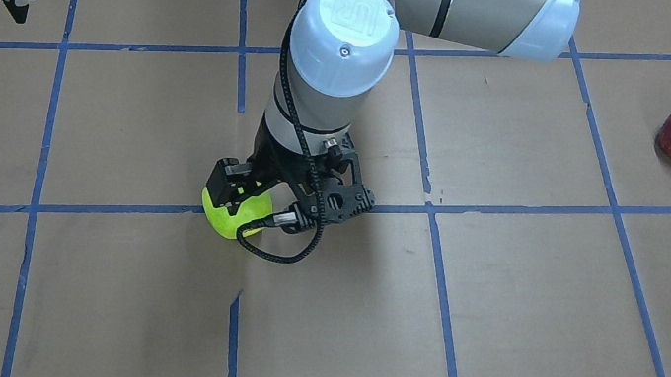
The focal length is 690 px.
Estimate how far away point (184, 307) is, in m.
0.791
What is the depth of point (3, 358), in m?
0.752
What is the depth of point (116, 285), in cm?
80.0
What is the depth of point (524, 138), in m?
0.922
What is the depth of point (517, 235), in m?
0.856
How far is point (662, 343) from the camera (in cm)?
79.7
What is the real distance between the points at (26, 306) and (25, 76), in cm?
31.5
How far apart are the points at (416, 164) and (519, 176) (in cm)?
13.5
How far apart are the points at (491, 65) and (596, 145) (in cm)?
17.5
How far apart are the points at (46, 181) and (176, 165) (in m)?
0.161
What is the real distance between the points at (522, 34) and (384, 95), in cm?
39.2
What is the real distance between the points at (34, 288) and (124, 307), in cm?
10.9
